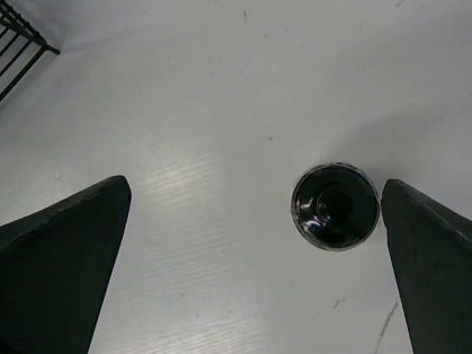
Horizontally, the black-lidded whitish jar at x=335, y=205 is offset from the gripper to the right.
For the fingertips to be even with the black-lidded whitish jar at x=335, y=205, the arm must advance 0.064 m.
